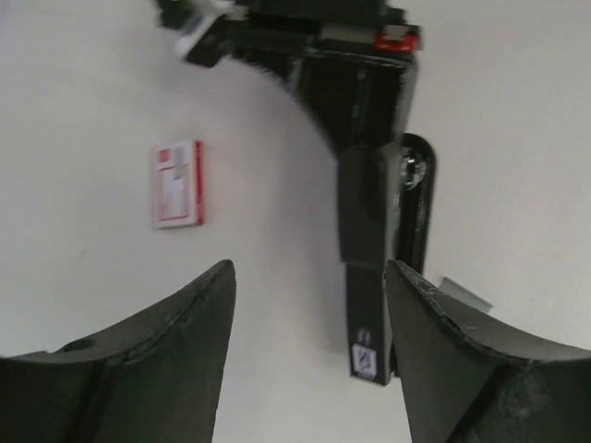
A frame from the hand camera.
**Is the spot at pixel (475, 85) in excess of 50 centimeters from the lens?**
no

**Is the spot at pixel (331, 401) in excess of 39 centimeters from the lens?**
no

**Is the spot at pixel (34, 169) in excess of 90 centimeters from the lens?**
no

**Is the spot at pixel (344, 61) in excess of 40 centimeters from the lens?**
no

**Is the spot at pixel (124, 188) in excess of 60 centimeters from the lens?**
no

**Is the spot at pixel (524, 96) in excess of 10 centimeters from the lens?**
yes

